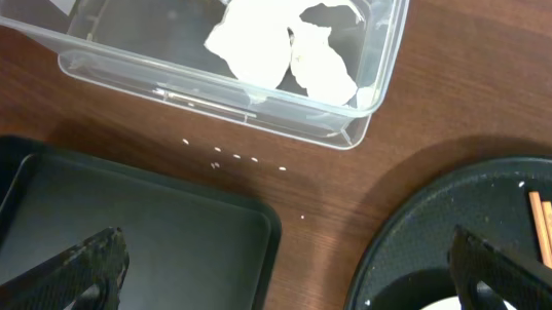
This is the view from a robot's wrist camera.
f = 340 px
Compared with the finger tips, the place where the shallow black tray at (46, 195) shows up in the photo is higher.
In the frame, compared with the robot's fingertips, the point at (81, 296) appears lower.
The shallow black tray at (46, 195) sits 32 cm from the gripper's fingertips.
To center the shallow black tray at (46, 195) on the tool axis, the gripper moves 23 cm to the left and 13 cm down.
